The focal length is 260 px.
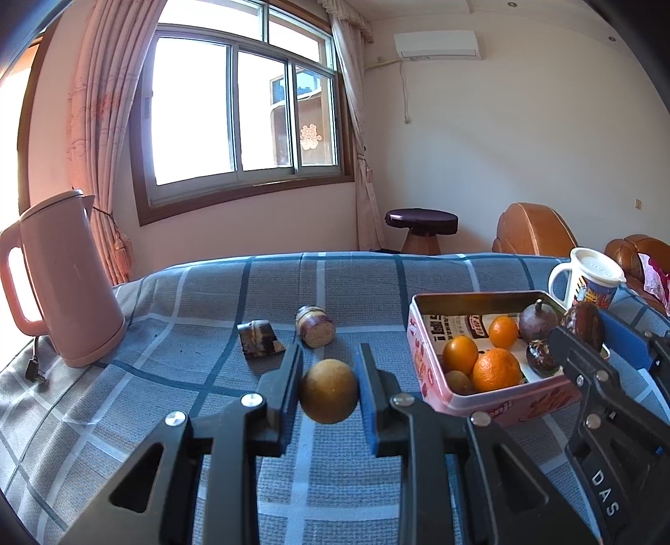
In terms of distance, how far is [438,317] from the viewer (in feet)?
0.916

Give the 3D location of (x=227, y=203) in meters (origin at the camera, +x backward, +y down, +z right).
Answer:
(-1.215, -0.434, -0.522)

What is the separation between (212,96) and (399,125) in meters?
1.735

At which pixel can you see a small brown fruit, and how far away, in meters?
(459, 382), 0.175 meters

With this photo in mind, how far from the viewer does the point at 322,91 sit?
5.758ft

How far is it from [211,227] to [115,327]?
997mm

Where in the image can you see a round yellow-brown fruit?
[328,390]

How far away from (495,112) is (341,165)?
1.547 m

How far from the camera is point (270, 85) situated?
131.4 cm

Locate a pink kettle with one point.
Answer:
[63,281]

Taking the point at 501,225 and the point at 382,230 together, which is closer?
the point at 501,225

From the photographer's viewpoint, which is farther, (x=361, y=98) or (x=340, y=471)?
(x=361, y=98)

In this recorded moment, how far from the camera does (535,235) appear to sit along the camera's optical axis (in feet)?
2.888

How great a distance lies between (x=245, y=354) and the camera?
245mm

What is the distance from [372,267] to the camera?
0.331m

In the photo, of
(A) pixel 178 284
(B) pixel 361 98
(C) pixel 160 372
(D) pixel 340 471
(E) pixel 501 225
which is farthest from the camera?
(B) pixel 361 98

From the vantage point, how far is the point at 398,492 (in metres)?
0.120

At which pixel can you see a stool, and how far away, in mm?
(420,225), 1802 mm

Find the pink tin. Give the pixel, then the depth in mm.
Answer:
(435, 390), 164 mm

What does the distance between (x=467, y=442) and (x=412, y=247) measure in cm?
203.8

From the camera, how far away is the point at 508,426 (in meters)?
0.146

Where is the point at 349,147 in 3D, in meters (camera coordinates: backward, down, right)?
(-2.047, -1.246, 0.198)
